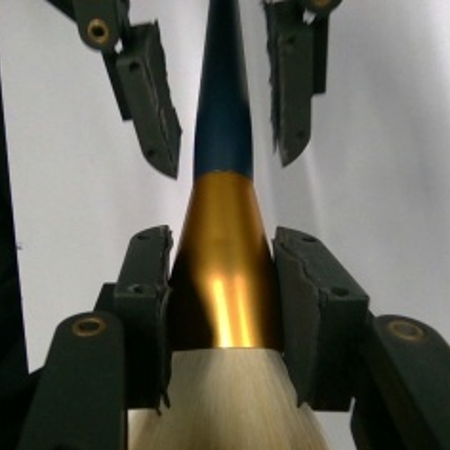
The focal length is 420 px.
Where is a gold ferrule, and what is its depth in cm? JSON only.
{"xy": [224, 309], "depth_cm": 7.8}
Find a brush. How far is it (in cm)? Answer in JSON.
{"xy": [233, 416], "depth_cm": 6.6}
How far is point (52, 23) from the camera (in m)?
0.226
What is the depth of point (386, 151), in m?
0.204
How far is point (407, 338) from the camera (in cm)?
6.4
